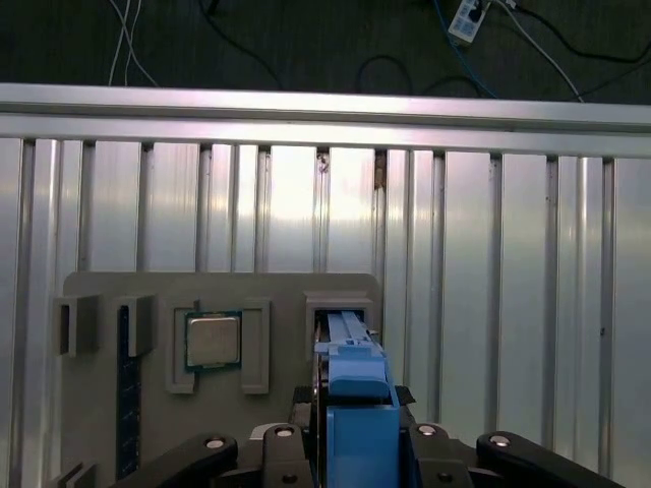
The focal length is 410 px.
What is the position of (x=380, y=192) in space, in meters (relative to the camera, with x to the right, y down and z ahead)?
(0.041, -0.039, 0.284)

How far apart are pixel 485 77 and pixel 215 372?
115.6 cm

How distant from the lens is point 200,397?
0.858 ft

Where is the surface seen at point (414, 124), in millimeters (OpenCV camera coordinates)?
(65, -88, 285)

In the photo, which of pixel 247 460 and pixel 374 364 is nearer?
pixel 247 460

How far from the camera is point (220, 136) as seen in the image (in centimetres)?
27.6

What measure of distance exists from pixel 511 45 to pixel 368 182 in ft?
3.672

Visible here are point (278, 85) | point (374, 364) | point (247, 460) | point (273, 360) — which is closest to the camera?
point (247, 460)

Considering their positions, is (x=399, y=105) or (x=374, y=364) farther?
(x=399, y=105)

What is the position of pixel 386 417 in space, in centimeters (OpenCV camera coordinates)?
(1.8, 4.9, 11.7)

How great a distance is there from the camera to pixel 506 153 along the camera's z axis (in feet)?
0.920

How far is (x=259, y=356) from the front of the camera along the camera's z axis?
257mm

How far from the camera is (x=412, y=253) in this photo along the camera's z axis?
27.7 cm

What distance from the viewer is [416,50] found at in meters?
1.118

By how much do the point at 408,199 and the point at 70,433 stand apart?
27.3 cm

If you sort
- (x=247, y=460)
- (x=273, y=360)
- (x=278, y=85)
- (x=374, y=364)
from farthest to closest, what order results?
(x=278, y=85) > (x=273, y=360) > (x=374, y=364) > (x=247, y=460)

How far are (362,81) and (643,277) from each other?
0.971 meters

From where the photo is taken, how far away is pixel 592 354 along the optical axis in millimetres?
278

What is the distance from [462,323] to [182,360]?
0.187m

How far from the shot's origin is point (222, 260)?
0.899 feet

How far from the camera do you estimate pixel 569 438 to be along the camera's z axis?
0.276 meters

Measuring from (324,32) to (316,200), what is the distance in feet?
3.311
